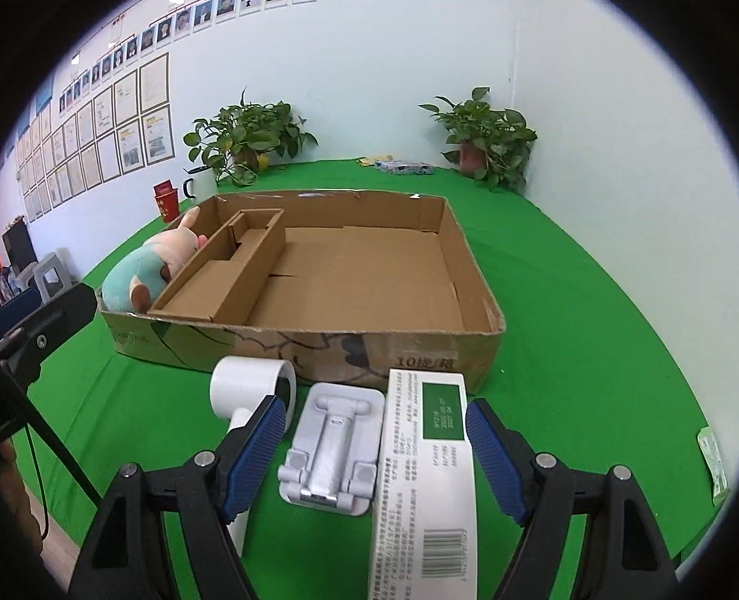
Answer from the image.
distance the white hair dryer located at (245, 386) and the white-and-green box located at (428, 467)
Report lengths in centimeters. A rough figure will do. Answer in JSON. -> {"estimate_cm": 14}
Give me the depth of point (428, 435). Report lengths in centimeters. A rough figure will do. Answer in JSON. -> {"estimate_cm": 18}
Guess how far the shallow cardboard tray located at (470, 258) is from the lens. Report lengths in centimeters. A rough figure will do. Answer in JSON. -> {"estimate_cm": 31}
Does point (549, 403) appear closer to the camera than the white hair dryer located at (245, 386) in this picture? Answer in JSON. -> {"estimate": false}
